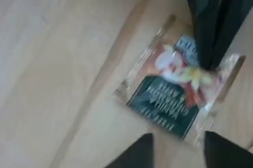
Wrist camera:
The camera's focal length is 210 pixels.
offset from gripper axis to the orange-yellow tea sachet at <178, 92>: Right: 0.5 centimeters and up: 1.0 centimeters.
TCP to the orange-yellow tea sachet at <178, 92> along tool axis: 4.4 centimeters.
